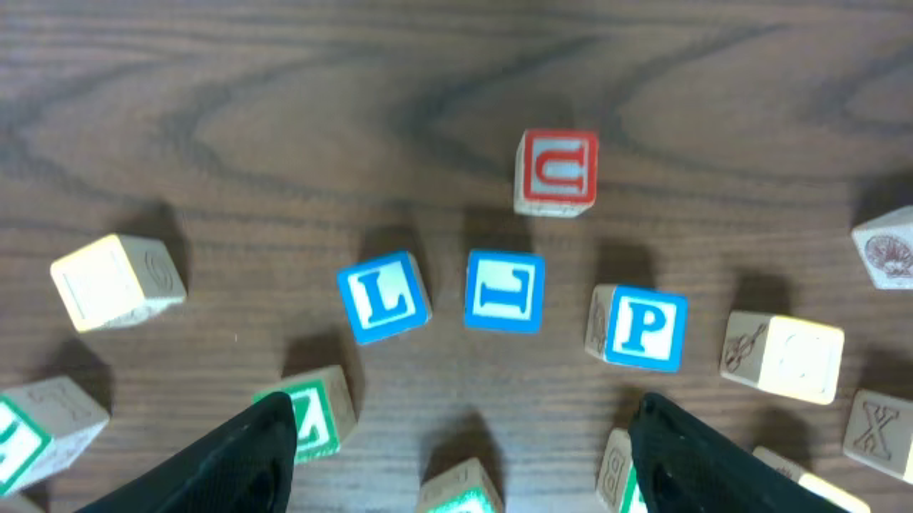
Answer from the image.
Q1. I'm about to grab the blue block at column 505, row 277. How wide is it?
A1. 3.0cm

